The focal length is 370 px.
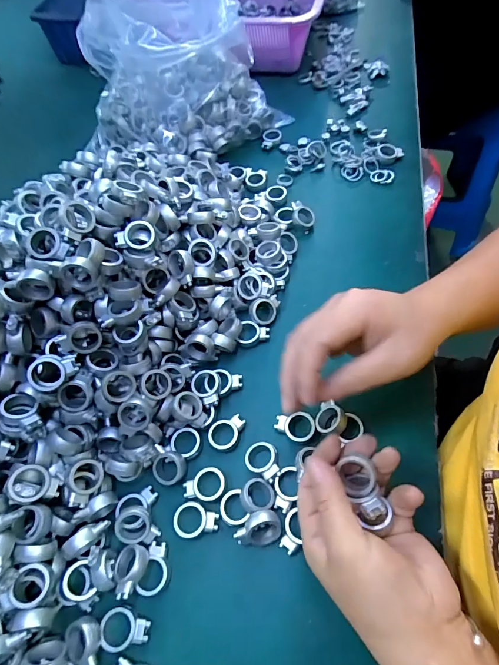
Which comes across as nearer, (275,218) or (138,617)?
(138,617)

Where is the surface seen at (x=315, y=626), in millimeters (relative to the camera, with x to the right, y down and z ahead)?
(46, 204, 246)

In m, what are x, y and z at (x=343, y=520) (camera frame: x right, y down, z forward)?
(0.053, 0.105, 0.200)

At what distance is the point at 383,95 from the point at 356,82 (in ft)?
0.154

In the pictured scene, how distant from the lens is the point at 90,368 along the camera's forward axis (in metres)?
0.313

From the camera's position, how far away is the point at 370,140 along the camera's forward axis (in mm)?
479

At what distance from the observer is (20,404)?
11.89 inches

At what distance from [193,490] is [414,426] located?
0.192m

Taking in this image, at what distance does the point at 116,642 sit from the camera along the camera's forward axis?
249mm

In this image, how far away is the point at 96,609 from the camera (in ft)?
0.862

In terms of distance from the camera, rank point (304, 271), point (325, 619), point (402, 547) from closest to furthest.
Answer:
point (402, 547) < point (325, 619) < point (304, 271)

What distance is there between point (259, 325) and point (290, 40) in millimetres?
424

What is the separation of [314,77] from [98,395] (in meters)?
0.542

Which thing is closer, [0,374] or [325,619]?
[325,619]

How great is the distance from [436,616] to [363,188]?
41.9 cm

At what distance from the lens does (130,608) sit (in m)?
0.259

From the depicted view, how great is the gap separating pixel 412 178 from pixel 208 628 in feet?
1.605

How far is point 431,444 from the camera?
297 millimetres

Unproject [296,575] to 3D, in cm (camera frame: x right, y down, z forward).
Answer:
(3.5, 17.6, 26.0)

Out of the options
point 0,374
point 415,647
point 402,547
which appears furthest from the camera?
point 0,374

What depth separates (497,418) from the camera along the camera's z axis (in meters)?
0.217

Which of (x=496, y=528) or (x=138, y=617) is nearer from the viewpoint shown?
(x=496, y=528)

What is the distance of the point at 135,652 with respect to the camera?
249 millimetres
